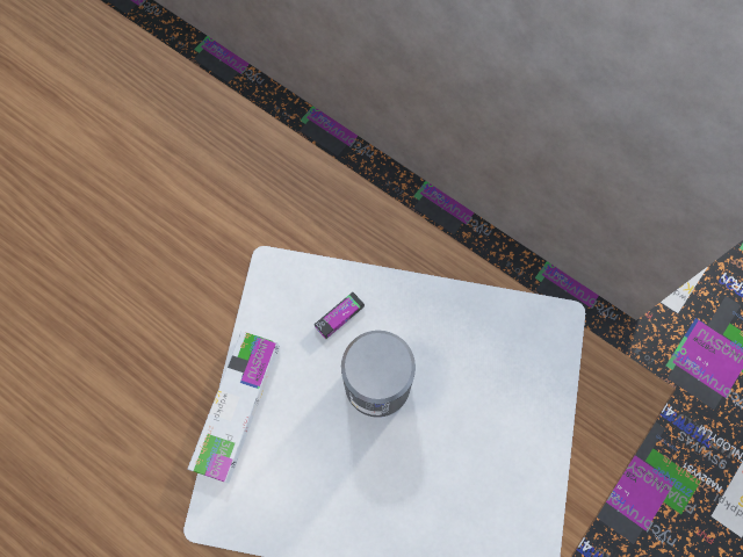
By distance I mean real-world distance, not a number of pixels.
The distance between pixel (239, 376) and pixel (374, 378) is 173 millimeters.
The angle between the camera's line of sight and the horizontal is 72°.
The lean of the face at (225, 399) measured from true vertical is 90°.
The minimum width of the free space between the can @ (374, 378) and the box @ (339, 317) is 41 millimeters.
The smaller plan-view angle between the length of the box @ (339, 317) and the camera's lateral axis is 41°.
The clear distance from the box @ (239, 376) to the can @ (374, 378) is 83 millimeters.
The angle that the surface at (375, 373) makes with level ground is 0°.
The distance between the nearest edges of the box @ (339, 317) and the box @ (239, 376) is 46 millimeters.
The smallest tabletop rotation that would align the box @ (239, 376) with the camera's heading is 18°.
